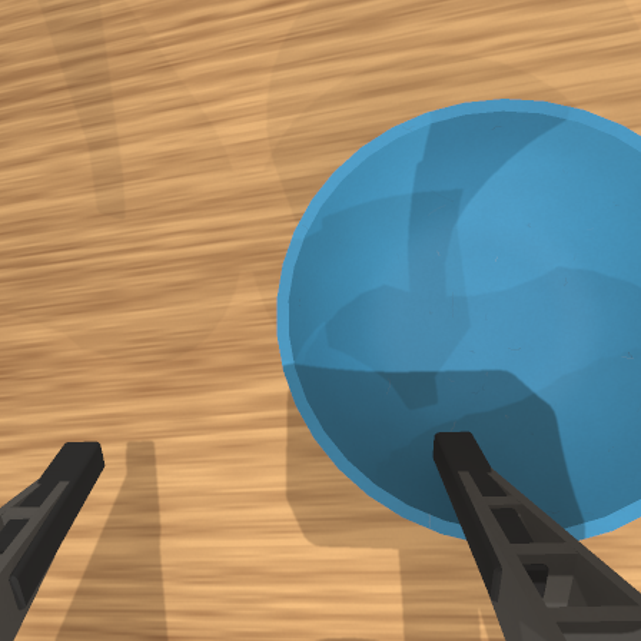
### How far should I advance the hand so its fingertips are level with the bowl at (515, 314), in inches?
The bowl at (515, 314) is 1.0 in ahead.

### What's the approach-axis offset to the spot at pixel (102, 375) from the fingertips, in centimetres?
4.1 cm in the pointing direction.

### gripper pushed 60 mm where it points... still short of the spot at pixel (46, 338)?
no

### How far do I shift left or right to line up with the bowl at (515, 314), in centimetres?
Something like 6.7 cm right.

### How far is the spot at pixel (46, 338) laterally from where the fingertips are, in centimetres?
Maybe 7.7 cm left.

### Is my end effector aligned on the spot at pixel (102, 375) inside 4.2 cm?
no

